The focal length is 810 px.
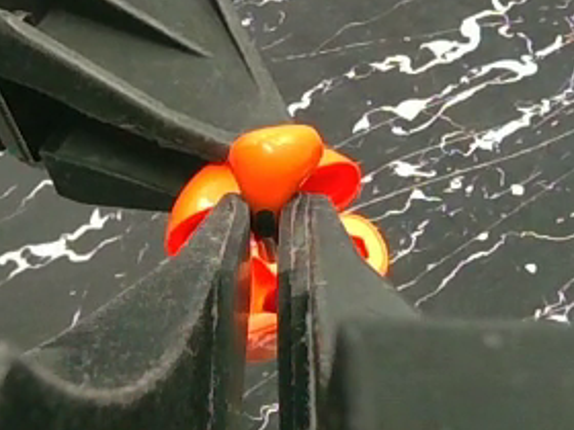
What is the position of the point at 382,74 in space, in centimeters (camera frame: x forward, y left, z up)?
(46.5, -5.6, 8.2)

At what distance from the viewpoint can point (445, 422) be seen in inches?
1.30

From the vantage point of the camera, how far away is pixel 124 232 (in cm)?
39.5

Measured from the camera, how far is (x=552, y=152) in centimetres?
41.1

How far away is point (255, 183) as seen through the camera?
0.137 meters

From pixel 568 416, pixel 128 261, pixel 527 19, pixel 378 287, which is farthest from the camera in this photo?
pixel 527 19

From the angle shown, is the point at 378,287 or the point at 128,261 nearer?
the point at 378,287

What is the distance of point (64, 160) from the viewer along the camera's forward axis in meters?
0.218

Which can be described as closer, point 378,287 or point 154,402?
point 154,402

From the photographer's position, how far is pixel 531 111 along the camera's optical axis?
1.421 feet

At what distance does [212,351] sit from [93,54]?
129 millimetres

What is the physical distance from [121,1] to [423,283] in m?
0.212

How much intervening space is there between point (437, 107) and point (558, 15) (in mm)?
123

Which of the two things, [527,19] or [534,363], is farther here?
[527,19]

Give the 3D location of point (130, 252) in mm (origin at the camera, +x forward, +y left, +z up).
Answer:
(386, 73, -17)

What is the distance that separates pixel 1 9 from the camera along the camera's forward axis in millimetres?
186

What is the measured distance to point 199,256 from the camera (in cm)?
10.9

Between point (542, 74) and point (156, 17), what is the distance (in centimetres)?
31.4

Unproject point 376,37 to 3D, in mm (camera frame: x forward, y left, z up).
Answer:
(490, -55, 110)

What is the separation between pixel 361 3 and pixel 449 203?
0.610 ft

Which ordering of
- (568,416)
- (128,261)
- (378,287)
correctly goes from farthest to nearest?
1. (128,261)
2. (378,287)
3. (568,416)

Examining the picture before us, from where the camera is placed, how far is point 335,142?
1.406ft
